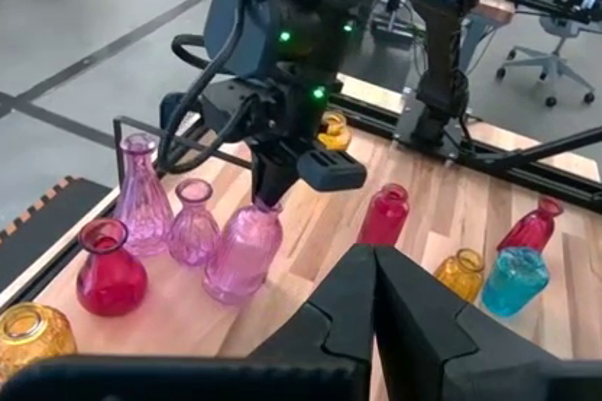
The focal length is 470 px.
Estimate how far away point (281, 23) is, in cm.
32.1
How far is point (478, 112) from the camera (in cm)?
288.6
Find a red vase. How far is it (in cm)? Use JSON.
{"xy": [110, 275], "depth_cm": 45.5}
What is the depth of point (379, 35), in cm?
301.4
